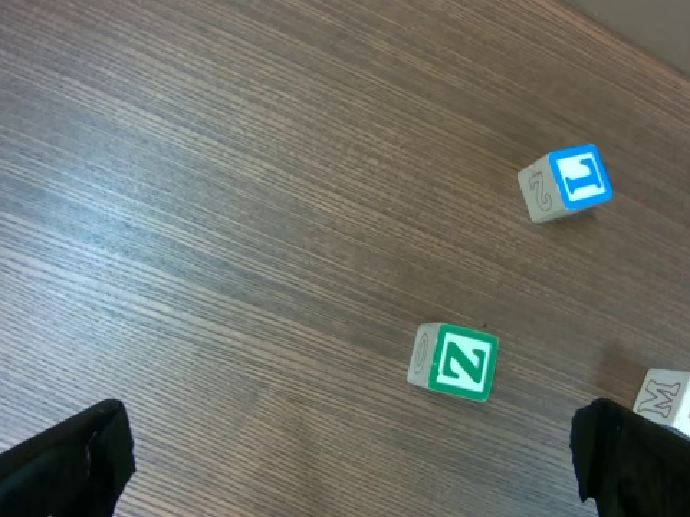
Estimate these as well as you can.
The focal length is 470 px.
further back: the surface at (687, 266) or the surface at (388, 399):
the surface at (687, 266)
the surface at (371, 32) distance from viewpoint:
0.267 m
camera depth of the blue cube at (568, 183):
0.232 m
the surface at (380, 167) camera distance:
0.252 m
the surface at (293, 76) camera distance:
0.254 m
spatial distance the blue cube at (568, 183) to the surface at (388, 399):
0.142 m
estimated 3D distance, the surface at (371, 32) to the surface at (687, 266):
0.234 m
